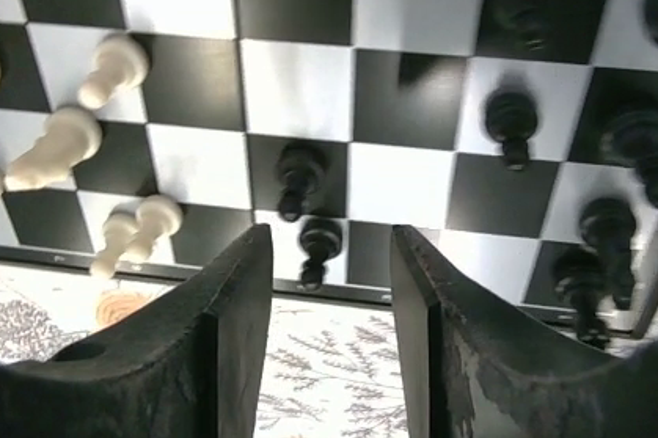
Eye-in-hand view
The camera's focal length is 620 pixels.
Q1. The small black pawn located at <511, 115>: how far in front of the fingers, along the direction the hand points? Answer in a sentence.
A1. Looking down the gripper's axis, the fingertips are behind the small black pawn located at <511, 115> by 0.035 m.

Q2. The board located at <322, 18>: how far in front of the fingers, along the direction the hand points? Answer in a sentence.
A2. Looking down the gripper's axis, the fingertips are behind the board by 0.054 m.

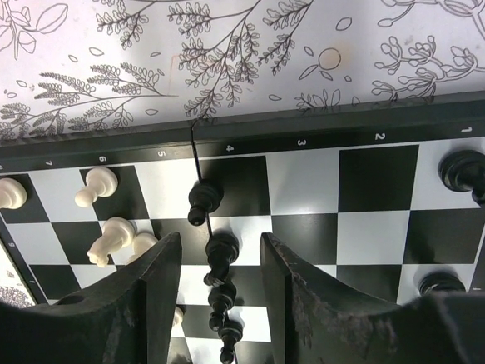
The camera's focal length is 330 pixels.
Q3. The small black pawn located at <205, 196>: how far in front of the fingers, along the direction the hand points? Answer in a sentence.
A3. Looking down the gripper's axis, the fingertips are behind the small black pawn located at <205, 196> by 0.019 m.

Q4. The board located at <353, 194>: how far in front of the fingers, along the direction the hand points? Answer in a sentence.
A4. Looking down the gripper's axis, the fingertips are behind the board by 0.016 m.

